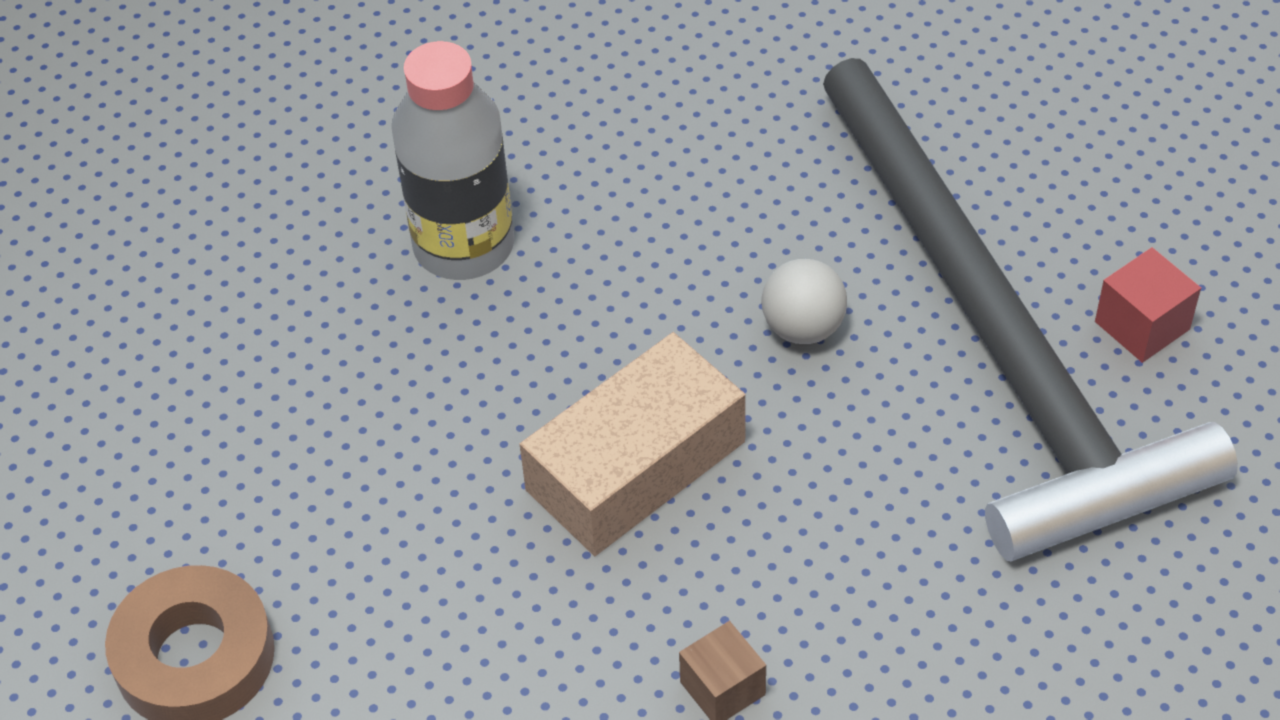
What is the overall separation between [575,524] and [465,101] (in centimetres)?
19.7

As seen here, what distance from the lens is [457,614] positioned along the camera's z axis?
0.966 m

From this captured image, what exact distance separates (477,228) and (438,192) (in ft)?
0.107

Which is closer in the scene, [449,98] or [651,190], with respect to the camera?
[449,98]

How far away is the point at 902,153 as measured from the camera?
1.085 meters

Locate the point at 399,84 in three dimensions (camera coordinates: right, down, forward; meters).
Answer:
(-0.125, -0.143, 1.159)

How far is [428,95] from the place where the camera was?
991mm

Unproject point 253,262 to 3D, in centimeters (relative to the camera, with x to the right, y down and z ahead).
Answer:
(-18.9, -4.8, 108.9)

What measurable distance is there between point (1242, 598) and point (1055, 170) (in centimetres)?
25.3

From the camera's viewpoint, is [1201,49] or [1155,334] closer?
[1155,334]

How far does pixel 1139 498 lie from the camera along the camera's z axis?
96.7 centimetres

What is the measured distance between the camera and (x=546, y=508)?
99.4 cm

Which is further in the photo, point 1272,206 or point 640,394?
point 1272,206

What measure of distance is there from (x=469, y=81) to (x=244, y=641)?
0.873ft

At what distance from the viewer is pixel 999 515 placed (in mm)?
959

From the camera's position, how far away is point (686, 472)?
39.05 inches

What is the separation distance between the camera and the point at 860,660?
946 millimetres
